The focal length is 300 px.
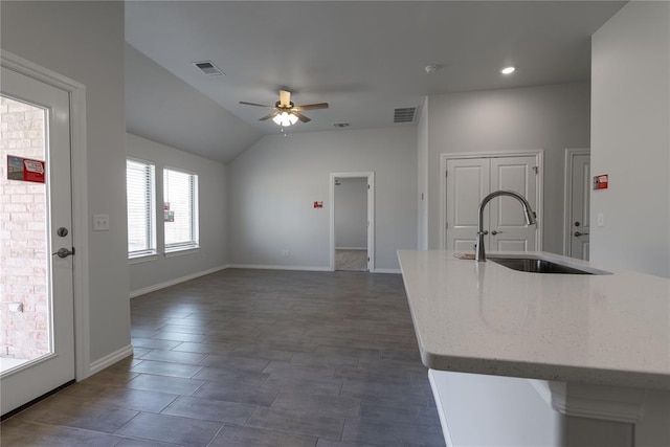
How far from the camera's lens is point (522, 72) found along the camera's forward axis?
3.65 metres

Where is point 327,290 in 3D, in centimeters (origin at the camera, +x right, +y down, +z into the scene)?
(-13, 108, 480)

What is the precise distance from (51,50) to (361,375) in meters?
3.08

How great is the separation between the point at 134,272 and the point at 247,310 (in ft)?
6.64

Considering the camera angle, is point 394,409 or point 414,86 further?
point 414,86

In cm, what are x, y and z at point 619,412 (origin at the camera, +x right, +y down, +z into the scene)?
(51, 34, 54)

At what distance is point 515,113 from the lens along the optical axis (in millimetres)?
4094

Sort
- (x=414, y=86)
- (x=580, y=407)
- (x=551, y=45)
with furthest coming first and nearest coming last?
(x=414, y=86)
(x=551, y=45)
(x=580, y=407)

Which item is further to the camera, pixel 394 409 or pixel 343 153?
pixel 343 153

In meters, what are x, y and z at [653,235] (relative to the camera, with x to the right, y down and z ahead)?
(2.43, 0.09, 2.27)

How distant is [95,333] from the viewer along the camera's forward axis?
2266mm

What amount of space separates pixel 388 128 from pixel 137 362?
5.41 meters

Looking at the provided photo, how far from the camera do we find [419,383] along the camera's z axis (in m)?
2.13

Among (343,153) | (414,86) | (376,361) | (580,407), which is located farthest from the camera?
(343,153)

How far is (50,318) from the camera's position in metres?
1.98

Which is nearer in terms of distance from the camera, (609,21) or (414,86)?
(609,21)

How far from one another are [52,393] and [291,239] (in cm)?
474

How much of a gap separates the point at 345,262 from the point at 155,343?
209 inches

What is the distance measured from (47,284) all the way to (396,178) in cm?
530

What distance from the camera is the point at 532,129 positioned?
4066mm

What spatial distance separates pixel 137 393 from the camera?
2.01 m

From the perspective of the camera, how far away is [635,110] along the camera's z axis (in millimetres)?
2420

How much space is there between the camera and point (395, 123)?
5.71 metres
